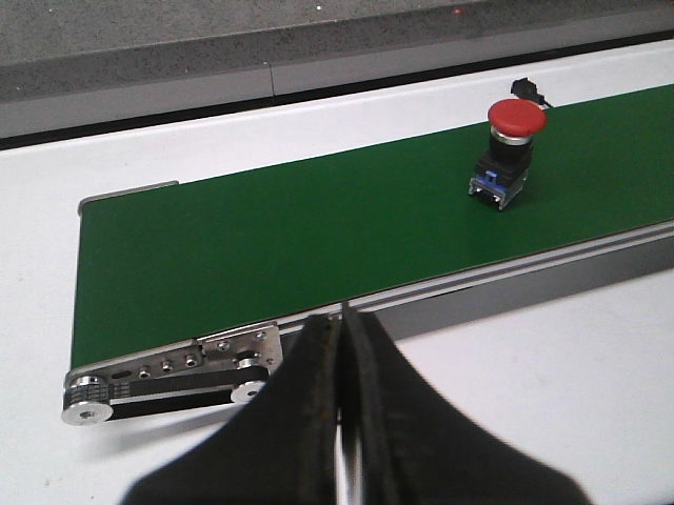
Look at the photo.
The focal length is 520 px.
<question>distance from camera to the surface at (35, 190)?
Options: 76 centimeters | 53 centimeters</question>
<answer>53 centimeters</answer>
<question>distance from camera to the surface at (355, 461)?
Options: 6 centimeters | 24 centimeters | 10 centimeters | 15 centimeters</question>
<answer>10 centimeters</answer>
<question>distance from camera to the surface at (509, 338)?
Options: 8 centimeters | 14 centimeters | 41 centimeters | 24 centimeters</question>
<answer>41 centimeters</answer>
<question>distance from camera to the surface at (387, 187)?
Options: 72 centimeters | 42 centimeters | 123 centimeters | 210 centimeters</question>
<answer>42 centimeters</answer>
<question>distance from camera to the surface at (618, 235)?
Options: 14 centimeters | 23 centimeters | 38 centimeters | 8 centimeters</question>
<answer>38 centimeters</answer>
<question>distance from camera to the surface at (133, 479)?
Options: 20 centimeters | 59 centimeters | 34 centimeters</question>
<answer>34 centimeters</answer>
